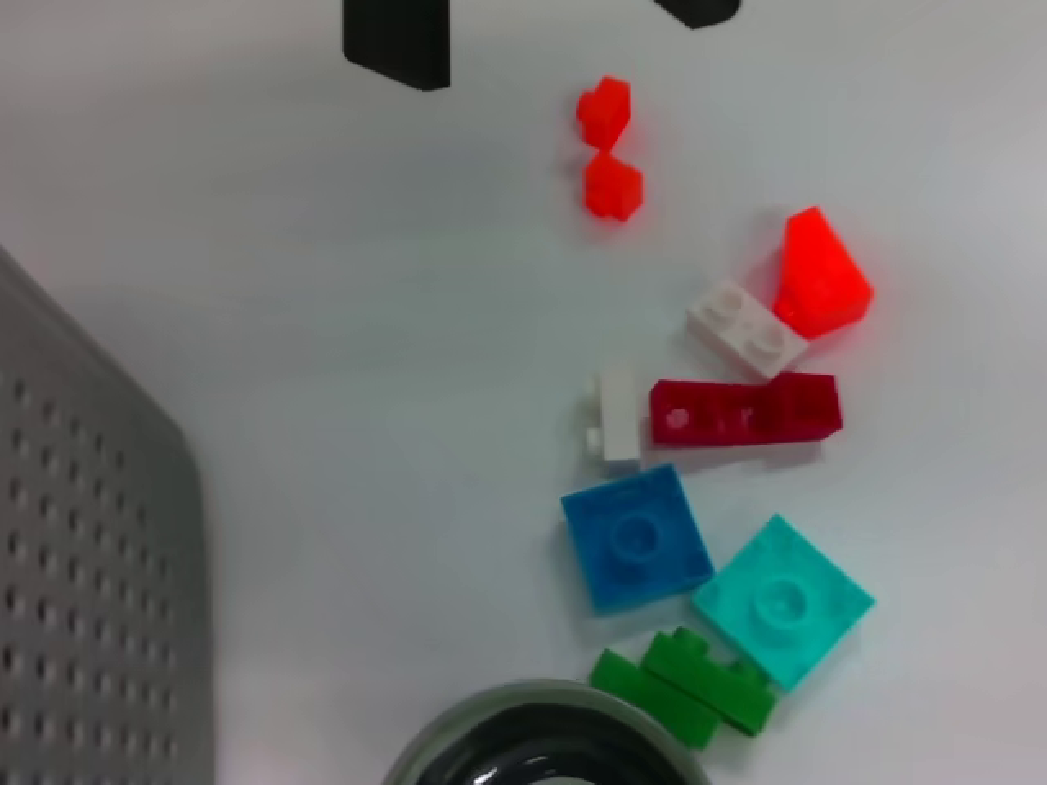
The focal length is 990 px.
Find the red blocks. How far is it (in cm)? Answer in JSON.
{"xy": [820, 270], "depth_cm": 28.0}
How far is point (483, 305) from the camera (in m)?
0.303
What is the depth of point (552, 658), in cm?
26.0
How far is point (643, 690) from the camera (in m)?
0.240
